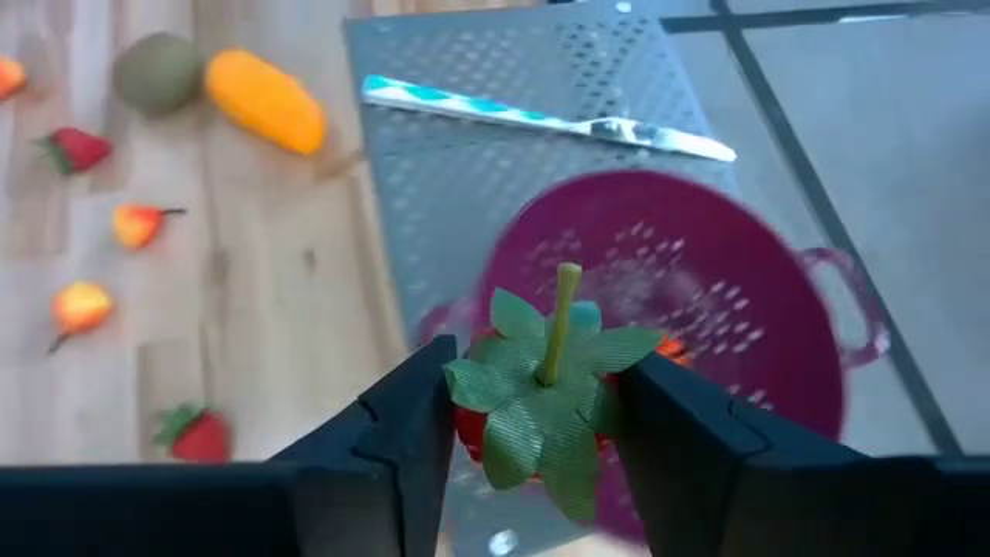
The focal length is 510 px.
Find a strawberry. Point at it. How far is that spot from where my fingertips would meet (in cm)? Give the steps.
Where the fingertips would meet: pixel (539, 362), depth ≈ 10.9 cm
Strawberry: pixel (194, 433), depth ≈ 32.3 cm
Ahead = object depth - fingertip depth = 32.3 - 10.9 = 21.4 cm
Right of the fingertips ≈ -20.2 cm
Down from the fingertips ≈ 8.4 cm
Total distance = sqrt(ahead^2 + right^2 + down^2) = sqrt(21.4^2 + (-20.2)^2 + 8.4^2) = 30.6 cm
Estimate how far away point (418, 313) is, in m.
0.256
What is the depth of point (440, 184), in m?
0.283
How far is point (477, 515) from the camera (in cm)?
22.6
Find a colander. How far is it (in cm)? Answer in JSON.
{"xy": [696, 273], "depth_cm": 24.1}
